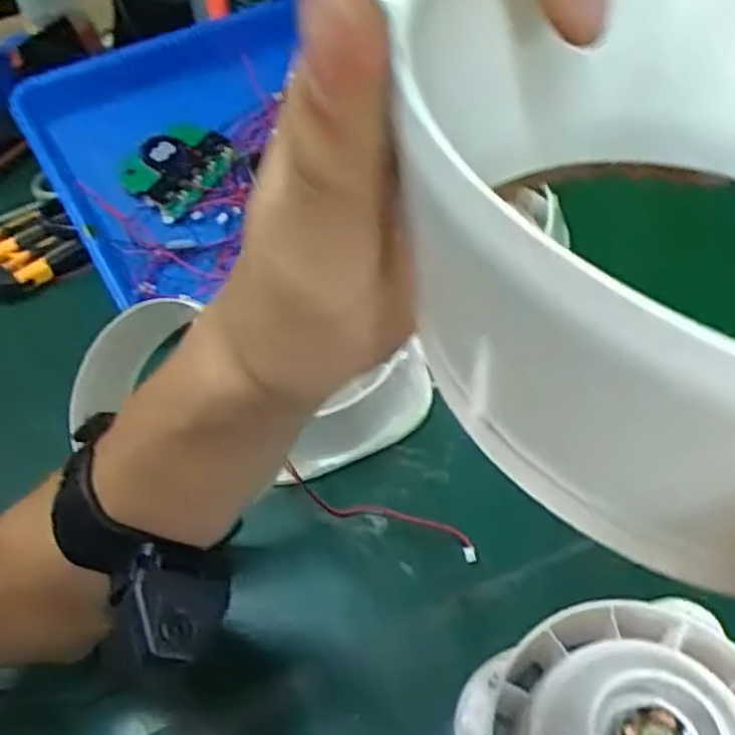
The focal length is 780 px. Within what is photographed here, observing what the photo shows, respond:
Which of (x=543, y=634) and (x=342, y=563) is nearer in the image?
(x=543, y=634)

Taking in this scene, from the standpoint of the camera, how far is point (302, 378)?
0.564ft

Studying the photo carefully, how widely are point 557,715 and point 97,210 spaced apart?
1.532ft

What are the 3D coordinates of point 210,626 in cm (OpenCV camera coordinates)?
(-8.2, 13.5, 40.8)

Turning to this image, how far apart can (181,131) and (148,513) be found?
0.424 metres

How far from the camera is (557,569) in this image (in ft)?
1.359

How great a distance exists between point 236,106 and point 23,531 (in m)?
0.412

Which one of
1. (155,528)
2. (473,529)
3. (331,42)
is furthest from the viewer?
(473,529)

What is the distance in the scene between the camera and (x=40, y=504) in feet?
1.107

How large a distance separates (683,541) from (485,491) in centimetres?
35.3

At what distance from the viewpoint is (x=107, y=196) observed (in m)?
0.600

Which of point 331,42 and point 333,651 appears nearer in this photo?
point 331,42

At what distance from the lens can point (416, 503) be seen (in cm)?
45.9

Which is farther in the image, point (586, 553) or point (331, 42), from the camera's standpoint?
point (586, 553)

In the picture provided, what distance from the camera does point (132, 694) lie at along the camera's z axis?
393mm

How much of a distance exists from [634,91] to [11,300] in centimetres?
52.7

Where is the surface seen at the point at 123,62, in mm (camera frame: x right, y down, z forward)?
(-197, -245, 629)

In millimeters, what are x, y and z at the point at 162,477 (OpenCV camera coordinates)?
(-66, 35, 252)

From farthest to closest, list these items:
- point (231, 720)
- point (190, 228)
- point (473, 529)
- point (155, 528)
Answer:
point (190, 228) > point (473, 529) > point (231, 720) > point (155, 528)

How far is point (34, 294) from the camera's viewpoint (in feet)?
1.904

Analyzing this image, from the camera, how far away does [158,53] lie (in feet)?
2.070

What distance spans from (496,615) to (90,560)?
21.3cm

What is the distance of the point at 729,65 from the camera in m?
0.157
